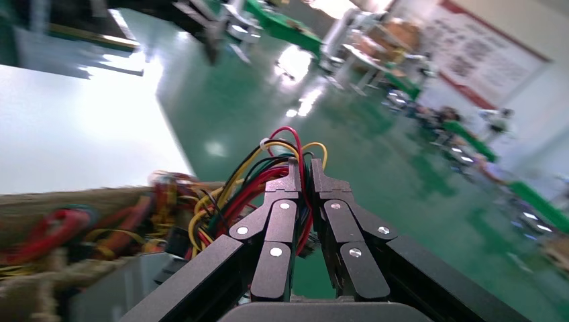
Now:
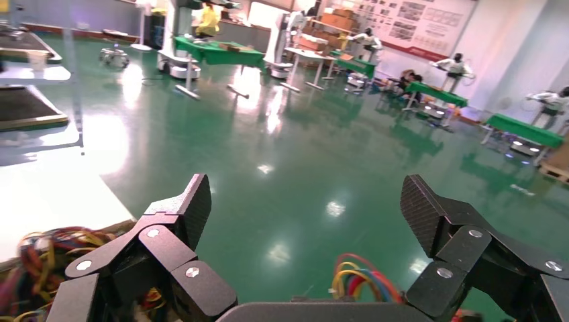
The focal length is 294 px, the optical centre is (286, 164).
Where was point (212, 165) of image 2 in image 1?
[243, 133]
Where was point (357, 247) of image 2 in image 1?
hidden
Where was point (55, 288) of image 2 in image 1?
[165, 222]
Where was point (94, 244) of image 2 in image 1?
[201, 196]
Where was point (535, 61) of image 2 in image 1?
out of view
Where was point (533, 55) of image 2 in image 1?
out of view
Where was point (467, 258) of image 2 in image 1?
on the gripper
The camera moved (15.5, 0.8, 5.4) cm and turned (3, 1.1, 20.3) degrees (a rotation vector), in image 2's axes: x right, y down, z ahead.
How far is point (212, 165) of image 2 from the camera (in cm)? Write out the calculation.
Match in image 1: (243, 133)
Lens distortion: small
Corrected for the turn = (243, 133) rotated by (-3, -1.1, -20.3) degrees = (232, 166)
Disparity in x = 232 − 212 = 20 px
Pixels from centre = 232 − 286 = -54 px
Depth = (focal length × move right − pixels from centre × move ahead) ÷ disparity = (294 × 15.5 − (-54) × 5.4) ÷ 20 = (4557 − (-291.6)) ÷ 20 = 4848.6 ÷ 20 = 242.4 cm
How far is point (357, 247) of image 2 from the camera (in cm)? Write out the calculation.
Match in image 1: hidden, so can't triangulate
Estimated depth ≈ 191.7 cm
